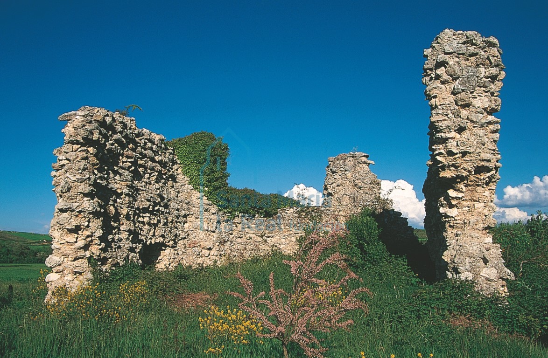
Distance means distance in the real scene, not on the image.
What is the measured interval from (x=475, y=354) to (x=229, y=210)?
33.6 ft

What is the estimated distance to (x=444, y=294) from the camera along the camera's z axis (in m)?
7.90

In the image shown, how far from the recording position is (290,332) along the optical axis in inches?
212

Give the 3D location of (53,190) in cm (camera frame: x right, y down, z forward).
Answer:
(-569, 31, 884)

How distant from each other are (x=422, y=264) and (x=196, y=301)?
724 cm

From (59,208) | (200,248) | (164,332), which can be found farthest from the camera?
(200,248)

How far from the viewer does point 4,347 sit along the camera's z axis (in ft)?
17.2

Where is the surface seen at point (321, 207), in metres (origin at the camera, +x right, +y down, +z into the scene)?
(2.14, 1.27, 15.38)

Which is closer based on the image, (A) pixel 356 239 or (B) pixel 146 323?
(B) pixel 146 323

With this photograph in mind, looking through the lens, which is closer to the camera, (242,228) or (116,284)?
(116,284)

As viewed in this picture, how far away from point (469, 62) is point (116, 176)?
10.3 meters

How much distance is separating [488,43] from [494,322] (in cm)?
675

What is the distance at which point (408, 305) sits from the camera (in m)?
7.66

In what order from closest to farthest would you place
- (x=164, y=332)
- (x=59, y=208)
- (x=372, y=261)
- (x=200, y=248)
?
(x=164, y=332)
(x=59, y=208)
(x=372, y=261)
(x=200, y=248)

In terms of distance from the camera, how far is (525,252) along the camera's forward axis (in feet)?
29.6

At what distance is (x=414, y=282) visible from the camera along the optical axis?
9797 millimetres

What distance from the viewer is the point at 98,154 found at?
31.3 feet

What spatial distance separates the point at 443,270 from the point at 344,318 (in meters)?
3.57

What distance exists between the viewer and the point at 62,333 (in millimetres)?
5645

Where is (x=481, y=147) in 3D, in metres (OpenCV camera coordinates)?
(5.02, -0.76, 8.31)

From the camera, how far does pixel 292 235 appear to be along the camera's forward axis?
14750 mm

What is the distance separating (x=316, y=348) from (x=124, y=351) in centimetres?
297

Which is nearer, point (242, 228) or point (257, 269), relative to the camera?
point (257, 269)
